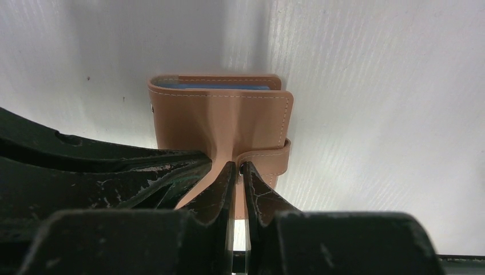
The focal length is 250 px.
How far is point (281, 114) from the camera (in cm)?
13.8
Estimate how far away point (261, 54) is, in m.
0.134
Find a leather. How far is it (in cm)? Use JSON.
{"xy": [227, 122], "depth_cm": 13.7}
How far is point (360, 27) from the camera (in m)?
0.127
